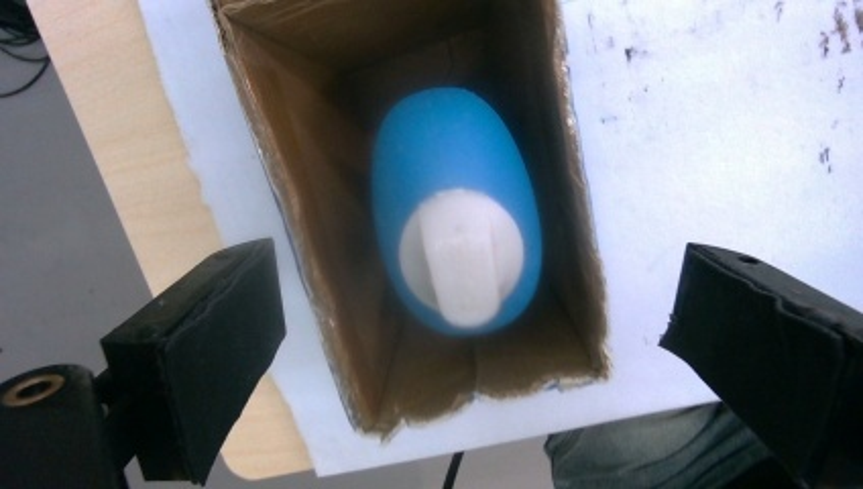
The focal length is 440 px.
Prompt: Looking at the white cap at (463, 245), how wide is it? Measure in m. Just the number.
Response: 0.032

Prompt: What's the depth to the box at (328, 56)? Measure in m. Just the number.
Response: 0.220

Prompt: I'd like to know the distance between the blue bottle at (454, 200) and the box at (328, 56). Measure in m. Just the number.
Response: 0.146

